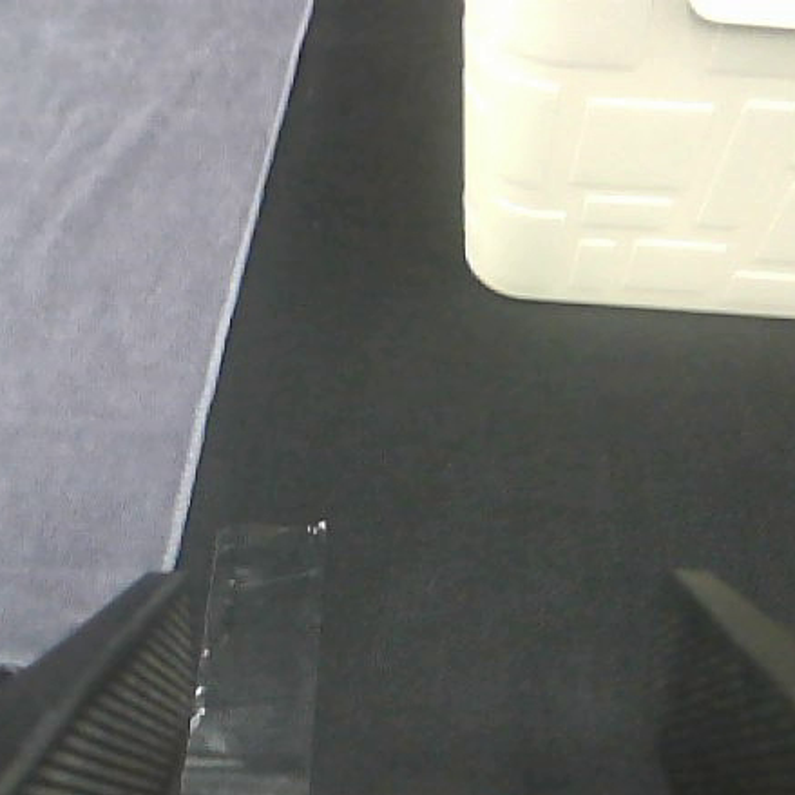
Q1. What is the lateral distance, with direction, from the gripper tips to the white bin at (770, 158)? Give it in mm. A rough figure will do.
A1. Right 142 millimeters.

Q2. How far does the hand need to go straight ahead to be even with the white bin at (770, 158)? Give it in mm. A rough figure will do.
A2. 264 millimeters.

